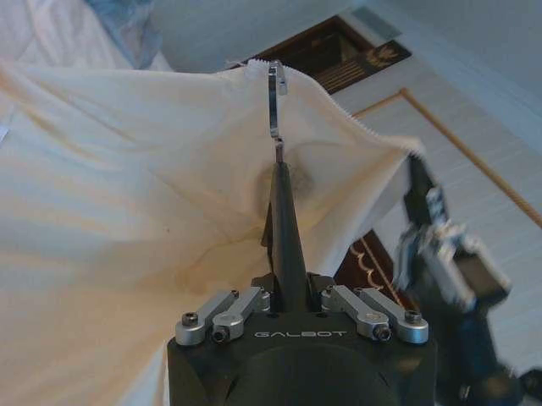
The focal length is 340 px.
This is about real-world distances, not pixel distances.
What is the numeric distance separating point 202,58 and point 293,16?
1049 millimetres

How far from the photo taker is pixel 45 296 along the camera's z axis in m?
0.318

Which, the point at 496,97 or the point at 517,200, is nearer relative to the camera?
the point at 517,200

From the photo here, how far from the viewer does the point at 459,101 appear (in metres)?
2.376

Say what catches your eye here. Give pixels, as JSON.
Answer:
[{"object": "cloth", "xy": [128, 169]}]

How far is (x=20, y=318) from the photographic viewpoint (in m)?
0.287

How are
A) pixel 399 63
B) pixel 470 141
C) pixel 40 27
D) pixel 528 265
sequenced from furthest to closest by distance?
pixel 399 63, pixel 470 141, pixel 528 265, pixel 40 27

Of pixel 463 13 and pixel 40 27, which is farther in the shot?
pixel 463 13

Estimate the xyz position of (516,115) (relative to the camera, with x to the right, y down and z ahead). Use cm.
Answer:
(158.2, -60.1, 214.9)

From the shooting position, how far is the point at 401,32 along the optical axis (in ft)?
9.888

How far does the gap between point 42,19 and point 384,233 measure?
5.947ft

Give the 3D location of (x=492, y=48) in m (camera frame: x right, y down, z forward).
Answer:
(1.512, -1.098, 2.276)

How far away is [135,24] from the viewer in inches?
37.11

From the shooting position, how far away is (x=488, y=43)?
2.297 meters

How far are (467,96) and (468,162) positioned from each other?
2.058 ft

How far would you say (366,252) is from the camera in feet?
6.310

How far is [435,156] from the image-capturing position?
2.178 m

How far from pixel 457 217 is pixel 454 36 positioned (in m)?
1.609
